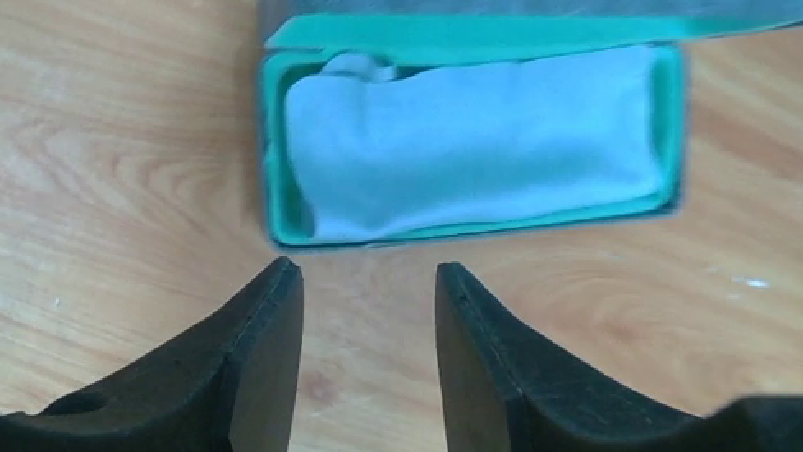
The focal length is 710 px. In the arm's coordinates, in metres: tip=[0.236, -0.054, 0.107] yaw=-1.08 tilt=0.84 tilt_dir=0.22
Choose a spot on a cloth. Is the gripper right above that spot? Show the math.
Cloth: at (501, 140)
Spot straight below the gripper: (290, 219)
Gap right in the image ≈ 0.075 m
Gap up in the image ≈ 0.028 m
Image right, in the arm's axes = (cos(yaw), sin(yaw)) = (cos(-1.08), sin(-1.08)) = (0.471, -0.882)
Image up, in the arm's axes = (-sin(yaw), cos(yaw)) = (0.882, 0.471)
Move = gap right * image right + gap up * image up = 0.075 * (0.471, -0.882) + 0.028 * (0.882, 0.471) = (0.060, -0.053) m
Goal = tip + move = (0.236, -0.054) + (0.060, -0.053) = (0.296, -0.107) m
Distance to move = sqrt(0.060^2 + (-0.053)^2) = 0.080 m
Lined up (within 0.02 m)? 0.080 >= 0.02, so no
